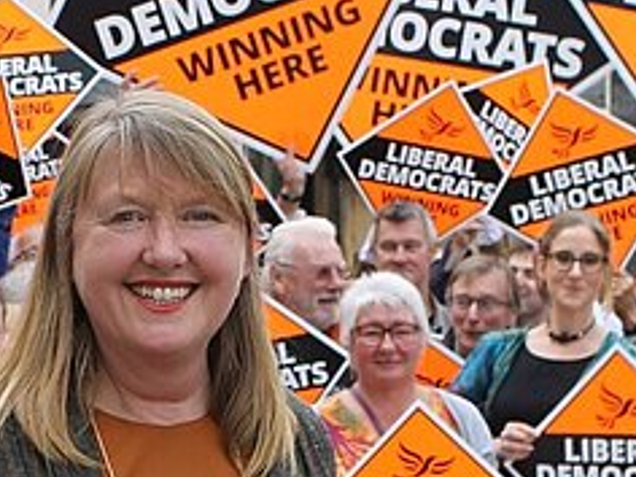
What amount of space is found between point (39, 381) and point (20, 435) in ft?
0.25

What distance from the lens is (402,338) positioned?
6760 millimetres

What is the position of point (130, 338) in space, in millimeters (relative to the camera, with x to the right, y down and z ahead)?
(-205, 109, 2914)

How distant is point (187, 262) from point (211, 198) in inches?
3.0

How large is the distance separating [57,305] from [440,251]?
22.2 feet

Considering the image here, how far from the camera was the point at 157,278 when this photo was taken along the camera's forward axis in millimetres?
2922

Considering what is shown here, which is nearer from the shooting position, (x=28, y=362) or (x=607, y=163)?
(x=28, y=362)

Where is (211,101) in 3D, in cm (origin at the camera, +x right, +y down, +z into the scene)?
(-31, -40, 783)

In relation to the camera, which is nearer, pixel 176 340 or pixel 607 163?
pixel 176 340

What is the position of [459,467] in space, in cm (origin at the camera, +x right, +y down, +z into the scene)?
(36, 58, 678)

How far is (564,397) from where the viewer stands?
23.4ft

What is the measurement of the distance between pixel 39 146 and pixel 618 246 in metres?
1.92

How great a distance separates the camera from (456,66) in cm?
891

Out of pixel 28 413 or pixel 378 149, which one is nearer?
pixel 28 413

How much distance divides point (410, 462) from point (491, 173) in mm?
1895

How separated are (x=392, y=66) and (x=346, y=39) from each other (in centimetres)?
100

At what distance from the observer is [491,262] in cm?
800

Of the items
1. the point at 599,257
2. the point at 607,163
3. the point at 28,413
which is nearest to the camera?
the point at 28,413

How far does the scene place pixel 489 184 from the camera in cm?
849

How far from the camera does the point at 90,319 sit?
2.97 meters

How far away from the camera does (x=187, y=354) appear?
2.96m

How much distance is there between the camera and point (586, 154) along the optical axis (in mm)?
8459

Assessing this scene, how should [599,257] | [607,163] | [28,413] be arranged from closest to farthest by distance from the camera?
[28,413], [599,257], [607,163]
